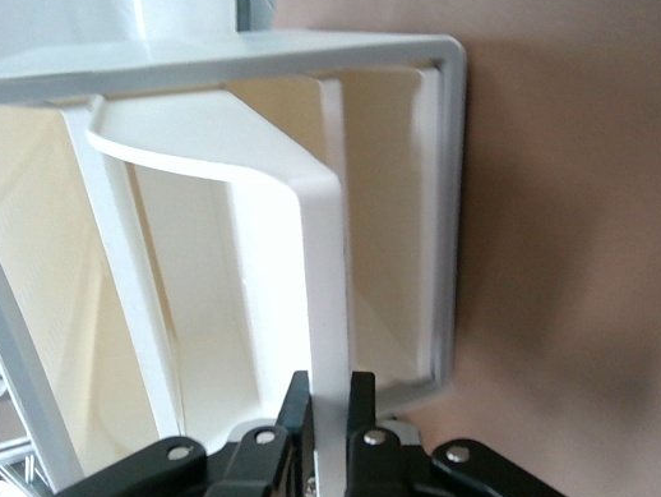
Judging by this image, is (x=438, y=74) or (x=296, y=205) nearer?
(x=296, y=205)

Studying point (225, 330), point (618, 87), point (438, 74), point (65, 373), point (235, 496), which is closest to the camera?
point (235, 496)

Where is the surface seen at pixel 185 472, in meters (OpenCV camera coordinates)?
(-0.031, 0.048, 0.109)

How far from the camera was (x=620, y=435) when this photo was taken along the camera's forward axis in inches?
9.70

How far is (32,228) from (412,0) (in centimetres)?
30.8

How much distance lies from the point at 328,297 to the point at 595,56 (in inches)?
7.07

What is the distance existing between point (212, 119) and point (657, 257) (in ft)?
0.650

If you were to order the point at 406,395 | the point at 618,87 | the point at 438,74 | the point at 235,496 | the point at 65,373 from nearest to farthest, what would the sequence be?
1. the point at 235,496
2. the point at 618,87
3. the point at 438,74
4. the point at 65,373
5. the point at 406,395

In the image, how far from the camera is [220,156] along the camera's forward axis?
0.144 m

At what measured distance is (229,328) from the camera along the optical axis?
1.469 feet

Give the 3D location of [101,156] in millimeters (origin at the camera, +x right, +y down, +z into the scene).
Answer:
(-114, -46, 253)

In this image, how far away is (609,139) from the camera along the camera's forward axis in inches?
8.61

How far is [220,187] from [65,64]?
0.130 m

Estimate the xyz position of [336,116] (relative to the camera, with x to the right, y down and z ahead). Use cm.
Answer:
(0.4, -7.8, 29.3)

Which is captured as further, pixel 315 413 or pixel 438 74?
pixel 438 74

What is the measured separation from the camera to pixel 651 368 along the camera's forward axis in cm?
22.1

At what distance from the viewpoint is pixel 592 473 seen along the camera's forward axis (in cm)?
27.1

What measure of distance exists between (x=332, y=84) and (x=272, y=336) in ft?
0.483

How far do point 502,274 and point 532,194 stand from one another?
2.46 inches

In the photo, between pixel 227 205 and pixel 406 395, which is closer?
pixel 227 205

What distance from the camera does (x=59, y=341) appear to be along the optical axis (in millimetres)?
345

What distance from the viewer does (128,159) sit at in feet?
0.514

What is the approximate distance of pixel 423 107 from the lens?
313 mm
